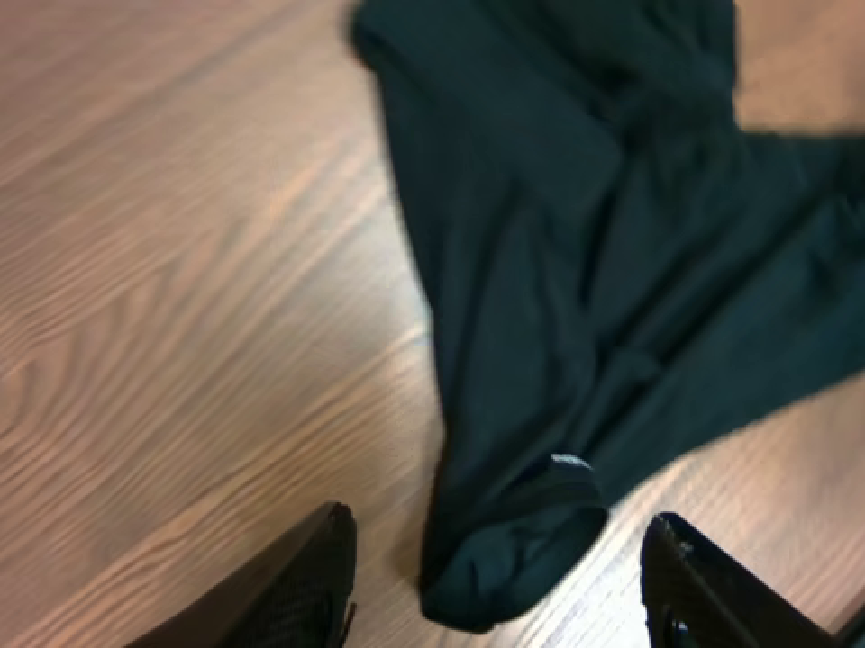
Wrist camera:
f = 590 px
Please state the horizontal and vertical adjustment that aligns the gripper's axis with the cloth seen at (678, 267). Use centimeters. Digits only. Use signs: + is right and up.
11.7, -6.5

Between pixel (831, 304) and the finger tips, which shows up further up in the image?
pixel (831, 304)

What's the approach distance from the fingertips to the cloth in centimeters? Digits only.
29.9

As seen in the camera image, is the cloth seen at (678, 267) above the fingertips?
yes

